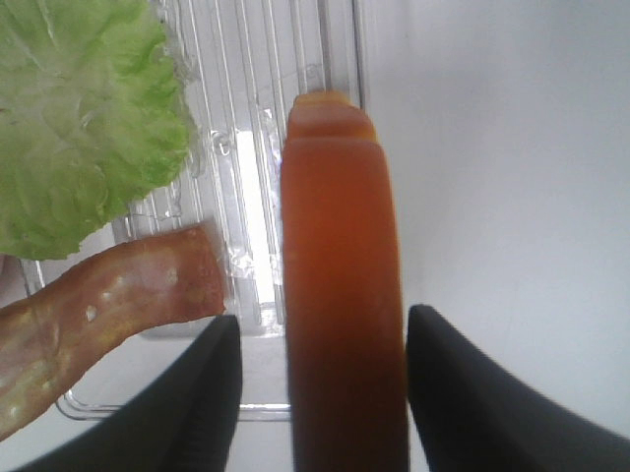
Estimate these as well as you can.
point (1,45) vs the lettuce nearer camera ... point (1,45)
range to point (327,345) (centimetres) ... 7.8
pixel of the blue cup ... not visible
